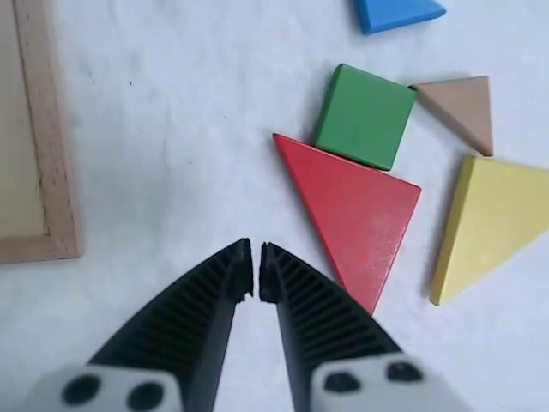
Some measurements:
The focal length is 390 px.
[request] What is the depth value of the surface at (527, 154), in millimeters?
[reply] 182mm
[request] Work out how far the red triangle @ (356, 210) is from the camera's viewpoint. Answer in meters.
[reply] 0.165m
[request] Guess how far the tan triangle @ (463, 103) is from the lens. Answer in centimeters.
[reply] 16.7cm
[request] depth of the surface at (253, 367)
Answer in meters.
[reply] 0.178m
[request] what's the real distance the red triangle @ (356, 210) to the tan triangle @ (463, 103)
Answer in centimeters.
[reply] 6.5cm
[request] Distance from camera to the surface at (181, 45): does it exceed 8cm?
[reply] yes
